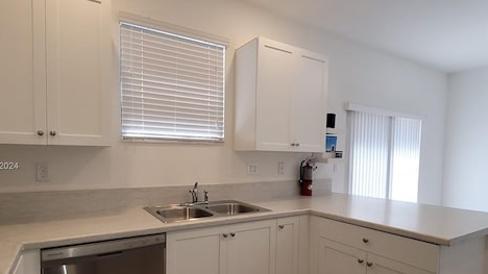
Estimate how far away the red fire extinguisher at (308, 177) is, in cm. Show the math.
Opposite edges: (308, 158), (304, 196)
Actual span ≈ 39.5 cm
Apparent span = √((308 - 304)² + (196 - 158)²) = 38 px
Focal length ≈ 280 px
Depth = focal length · actual span / apparent span = 280 · 39.5 / 38 = 291.1 cm
